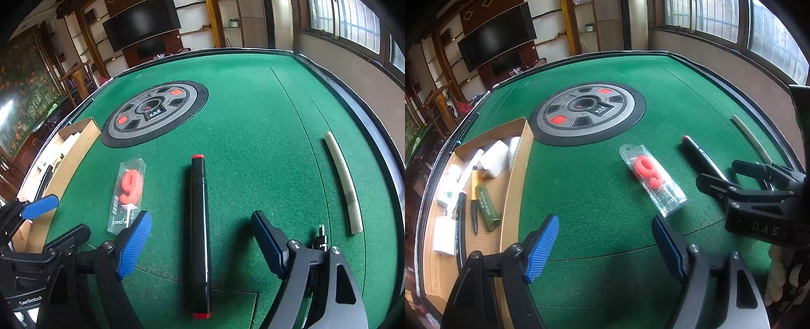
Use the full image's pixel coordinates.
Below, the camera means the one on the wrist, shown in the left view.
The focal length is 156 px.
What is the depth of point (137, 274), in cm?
10.6
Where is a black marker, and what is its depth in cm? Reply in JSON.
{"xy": [200, 223], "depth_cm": 11.5}
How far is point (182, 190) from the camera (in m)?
0.151
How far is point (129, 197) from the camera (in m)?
0.146
